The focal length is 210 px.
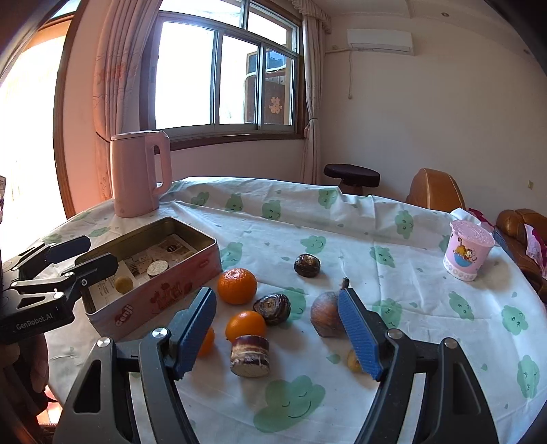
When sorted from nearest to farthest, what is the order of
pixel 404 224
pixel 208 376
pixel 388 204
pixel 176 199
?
pixel 208 376
pixel 404 224
pixel 388 204
pixel 176 199

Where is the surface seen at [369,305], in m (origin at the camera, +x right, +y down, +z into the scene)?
(0.116, 0.088, 0.232)

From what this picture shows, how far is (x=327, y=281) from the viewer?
0.28 metres

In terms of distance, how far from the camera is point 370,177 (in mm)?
1818

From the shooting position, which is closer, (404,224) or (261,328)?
(261,328)

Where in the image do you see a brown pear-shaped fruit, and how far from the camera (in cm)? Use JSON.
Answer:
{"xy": [325, 318], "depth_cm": 18.4}

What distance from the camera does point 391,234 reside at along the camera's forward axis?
1.225 feet

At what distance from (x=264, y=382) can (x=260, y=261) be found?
0.18 metres

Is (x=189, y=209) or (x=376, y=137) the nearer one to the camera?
(x=189, y=209)

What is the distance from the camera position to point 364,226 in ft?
1.28

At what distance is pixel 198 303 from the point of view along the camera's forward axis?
9.5 centimetres

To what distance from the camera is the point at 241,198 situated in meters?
0.47

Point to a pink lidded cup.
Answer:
[468,253]

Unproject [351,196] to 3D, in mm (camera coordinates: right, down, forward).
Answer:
(167, -86, 439)

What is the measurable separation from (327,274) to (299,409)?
0.638 feet

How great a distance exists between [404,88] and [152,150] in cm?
249.7

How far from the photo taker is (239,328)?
18.0 cm

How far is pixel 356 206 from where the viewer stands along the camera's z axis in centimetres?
41.1

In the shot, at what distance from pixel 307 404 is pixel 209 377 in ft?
0.29

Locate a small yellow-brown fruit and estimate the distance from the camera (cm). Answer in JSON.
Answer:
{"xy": [124, 284], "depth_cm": 21.9}

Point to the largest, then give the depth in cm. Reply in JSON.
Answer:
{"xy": [237, 286], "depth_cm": 22.4}
